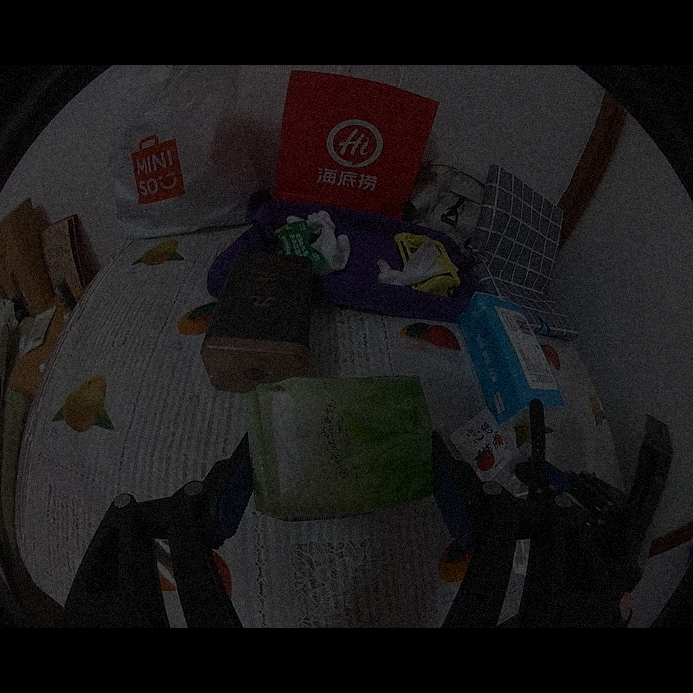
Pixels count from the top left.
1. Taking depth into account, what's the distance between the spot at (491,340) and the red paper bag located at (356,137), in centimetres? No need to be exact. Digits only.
35
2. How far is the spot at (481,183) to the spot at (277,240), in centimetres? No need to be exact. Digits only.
38
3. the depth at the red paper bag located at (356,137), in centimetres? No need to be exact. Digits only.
29
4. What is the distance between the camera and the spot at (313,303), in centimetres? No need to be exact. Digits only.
30
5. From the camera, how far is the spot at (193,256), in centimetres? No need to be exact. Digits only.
31
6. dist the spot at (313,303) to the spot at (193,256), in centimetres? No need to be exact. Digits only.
19
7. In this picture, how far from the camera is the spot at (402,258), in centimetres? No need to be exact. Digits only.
34
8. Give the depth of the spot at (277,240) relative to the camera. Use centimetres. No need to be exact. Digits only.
32
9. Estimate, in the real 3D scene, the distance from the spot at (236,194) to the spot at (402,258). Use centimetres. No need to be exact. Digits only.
27
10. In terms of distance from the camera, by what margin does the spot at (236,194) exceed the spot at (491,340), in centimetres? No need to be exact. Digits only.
5
